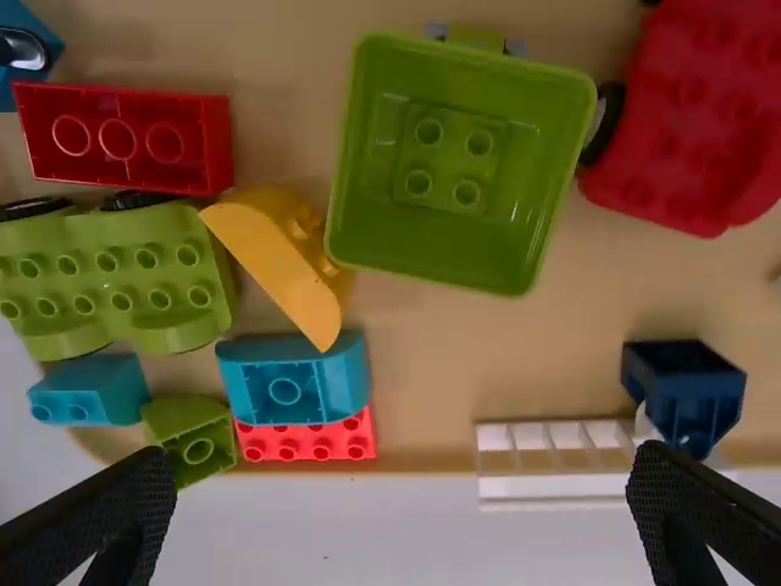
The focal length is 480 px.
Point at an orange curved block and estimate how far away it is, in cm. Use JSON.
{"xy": [287, 261], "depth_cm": 16.2}
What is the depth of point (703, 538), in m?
0.073
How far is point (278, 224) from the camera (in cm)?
15.9
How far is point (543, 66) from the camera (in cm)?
12.3
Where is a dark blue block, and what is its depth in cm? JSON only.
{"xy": [683, 391], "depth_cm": 17.1}
